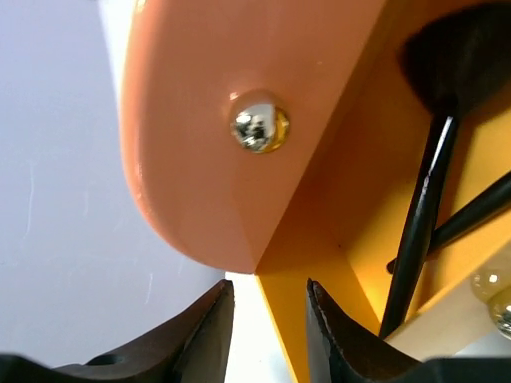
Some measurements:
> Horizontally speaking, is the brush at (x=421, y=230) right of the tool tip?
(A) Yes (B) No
(A) Yes
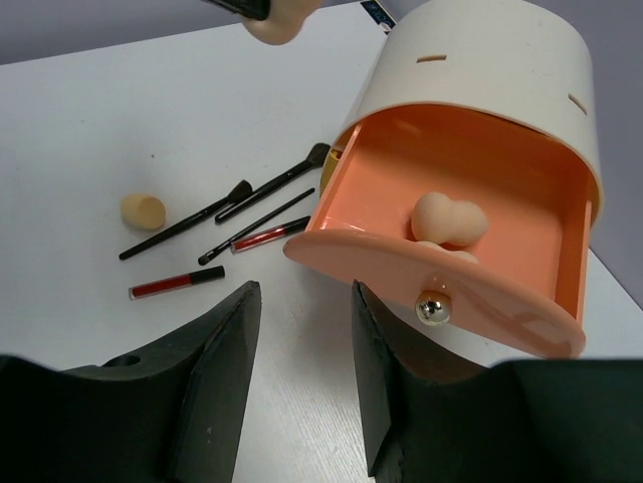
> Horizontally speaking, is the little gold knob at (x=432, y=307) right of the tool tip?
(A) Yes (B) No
(A) Yes
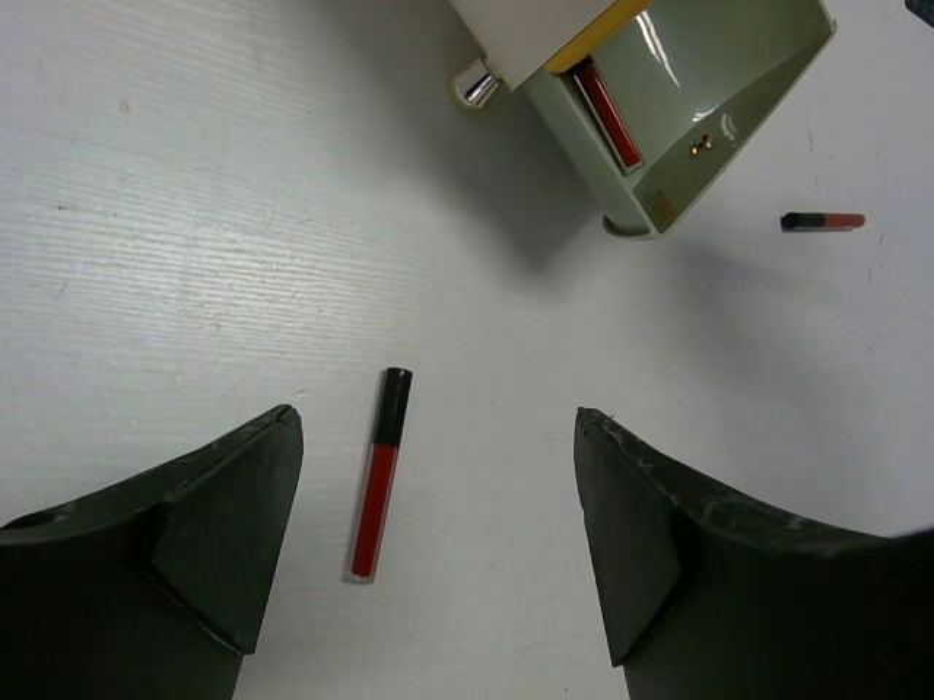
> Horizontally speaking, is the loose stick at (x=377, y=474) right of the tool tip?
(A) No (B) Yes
(A) No
